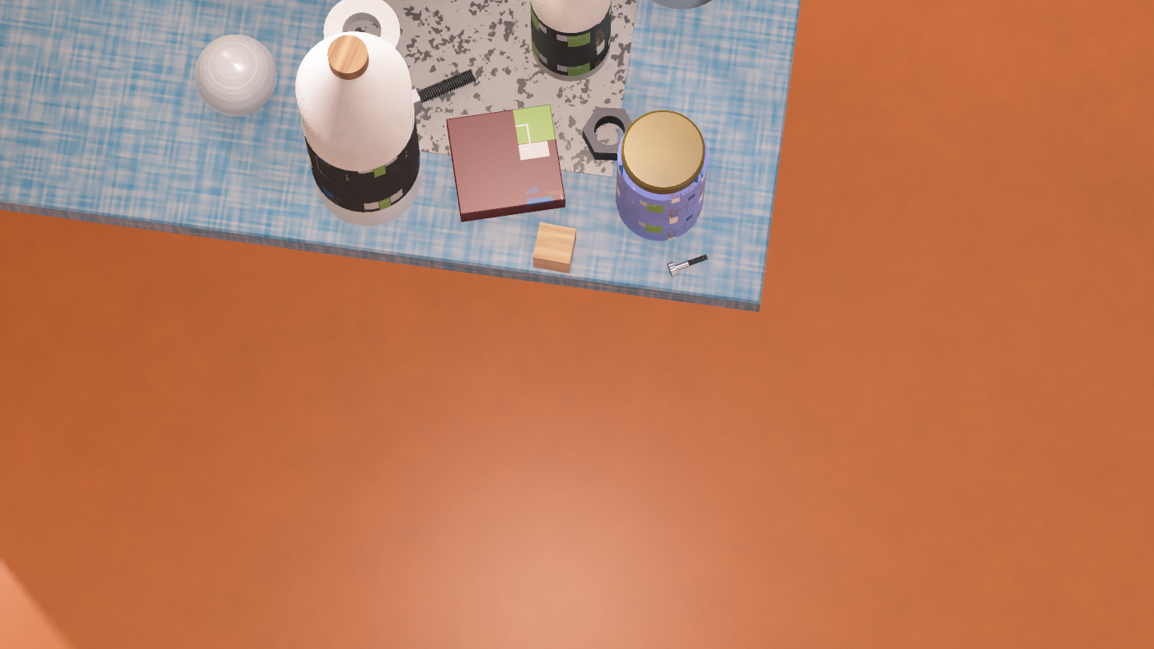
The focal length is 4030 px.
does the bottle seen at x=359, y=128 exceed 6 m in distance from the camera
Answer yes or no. no
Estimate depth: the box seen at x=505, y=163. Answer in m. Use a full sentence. The photo places the box seen at x=505, y=163 at a depth of 3.26 m.
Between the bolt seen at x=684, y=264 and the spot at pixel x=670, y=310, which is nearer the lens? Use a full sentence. The nearer to the camera, of the spot at pixel x=670, y=310 and the bolt seen at x=684, y=264, is the bolt seen at x=684, y=264.
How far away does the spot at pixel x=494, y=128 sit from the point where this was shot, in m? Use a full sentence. The estimated depth of the spot at pixel x=494, y=128 from the camera is 3.27 m.
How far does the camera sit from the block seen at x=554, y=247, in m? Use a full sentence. The camera depth at the block seen at x=554, y=247 is 3.24 m.
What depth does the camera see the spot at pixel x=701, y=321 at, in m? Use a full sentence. Seen from the camera, the spot at pixel x=701, y=321 lies at a depth of 4.19 m.
